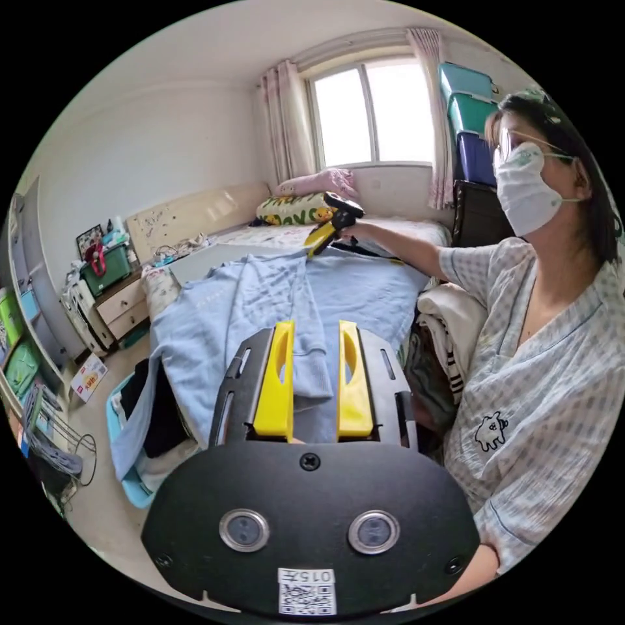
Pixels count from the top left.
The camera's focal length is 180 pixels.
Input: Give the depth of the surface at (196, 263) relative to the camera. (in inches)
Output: 48.3 inches
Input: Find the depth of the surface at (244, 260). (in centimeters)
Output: 94.6 centimeters
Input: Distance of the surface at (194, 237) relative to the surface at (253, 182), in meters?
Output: 1.730 meters
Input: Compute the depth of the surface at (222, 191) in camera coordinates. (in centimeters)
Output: 242.5 centimeters
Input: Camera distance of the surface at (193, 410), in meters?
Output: 0.268 meters
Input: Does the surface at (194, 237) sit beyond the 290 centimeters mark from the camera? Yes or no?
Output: no
